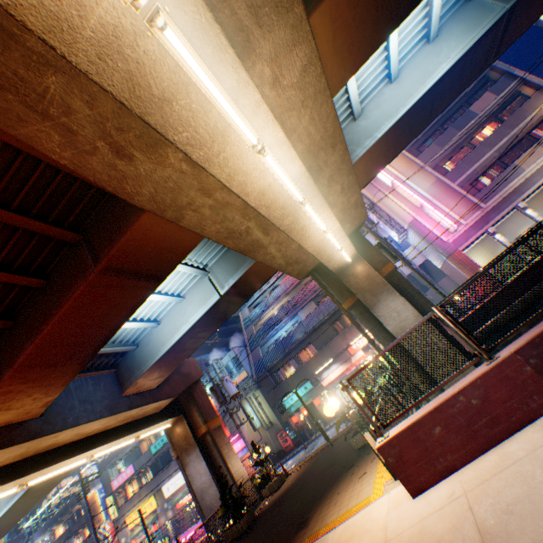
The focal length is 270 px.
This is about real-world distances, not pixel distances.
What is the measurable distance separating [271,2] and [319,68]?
1564 millimetres

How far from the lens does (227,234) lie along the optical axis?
24.5 feet

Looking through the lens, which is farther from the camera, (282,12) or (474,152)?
(474,152)

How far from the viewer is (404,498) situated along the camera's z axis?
16.7 feet

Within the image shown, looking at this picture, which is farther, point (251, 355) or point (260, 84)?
point (251, 355)

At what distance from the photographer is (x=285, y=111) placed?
5.61 m

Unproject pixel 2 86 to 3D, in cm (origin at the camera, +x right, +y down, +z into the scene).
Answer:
(-342, -235, 345)

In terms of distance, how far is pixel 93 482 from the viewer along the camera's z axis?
40469mm

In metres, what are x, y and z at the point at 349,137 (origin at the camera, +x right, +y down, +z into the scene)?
(3.02, -5.17, 10.44)

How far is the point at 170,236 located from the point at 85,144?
3.37 m

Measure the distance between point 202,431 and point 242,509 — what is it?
16.5ft

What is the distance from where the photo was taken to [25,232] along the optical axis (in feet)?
22.4

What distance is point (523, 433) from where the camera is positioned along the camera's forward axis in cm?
430

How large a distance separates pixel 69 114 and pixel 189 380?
16036mm

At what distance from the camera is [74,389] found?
11531mm

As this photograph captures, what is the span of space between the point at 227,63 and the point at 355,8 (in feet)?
13.7

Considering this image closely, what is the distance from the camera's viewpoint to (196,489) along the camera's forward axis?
15320 millimetres

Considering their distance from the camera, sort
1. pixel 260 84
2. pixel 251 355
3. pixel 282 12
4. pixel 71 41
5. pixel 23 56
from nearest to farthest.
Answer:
pixel 71 41
pixel 23 56
pixel 282 12
pixel 260 84
pixel 251 355

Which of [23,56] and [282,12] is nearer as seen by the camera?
[23,56]

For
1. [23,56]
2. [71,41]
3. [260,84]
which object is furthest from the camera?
[260,84]

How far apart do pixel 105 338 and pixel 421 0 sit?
512 inches

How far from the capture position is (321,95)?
5.86m

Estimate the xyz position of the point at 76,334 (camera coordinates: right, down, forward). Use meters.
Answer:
(-5.80, 1.88, 8.09)
